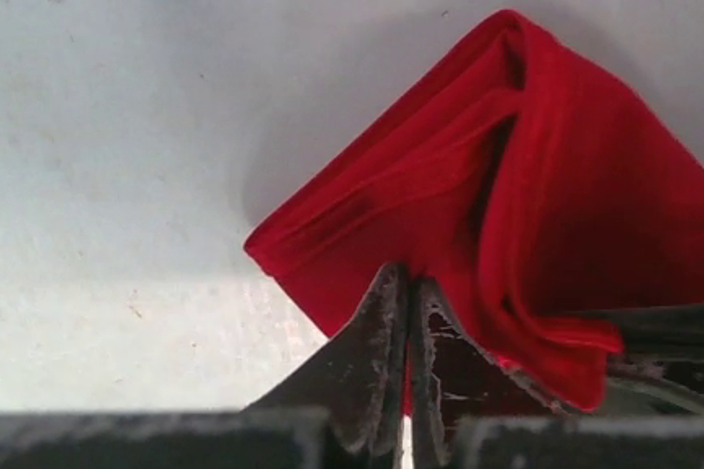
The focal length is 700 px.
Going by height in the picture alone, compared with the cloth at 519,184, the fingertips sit lower.
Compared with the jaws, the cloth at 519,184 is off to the right.
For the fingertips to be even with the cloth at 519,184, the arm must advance 1.3 centimeters.
